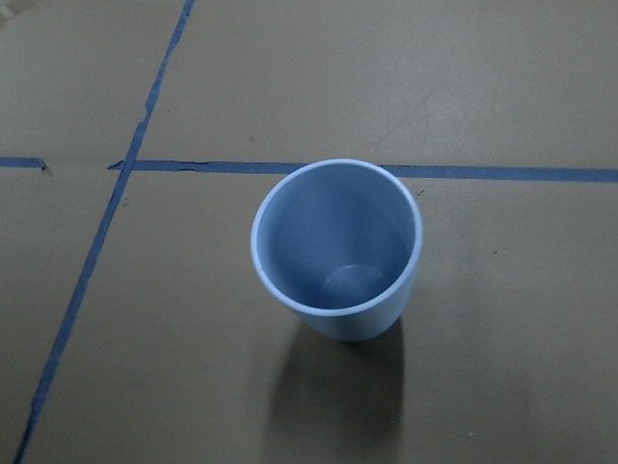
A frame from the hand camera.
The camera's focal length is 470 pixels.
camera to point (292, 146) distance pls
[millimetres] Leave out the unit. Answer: 372
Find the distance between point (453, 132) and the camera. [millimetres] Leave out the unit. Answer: 350
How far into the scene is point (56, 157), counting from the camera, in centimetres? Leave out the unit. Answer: 41.5
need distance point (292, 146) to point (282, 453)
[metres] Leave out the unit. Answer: 0.218
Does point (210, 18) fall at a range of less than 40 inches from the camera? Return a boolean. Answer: True
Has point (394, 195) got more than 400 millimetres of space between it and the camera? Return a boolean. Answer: False
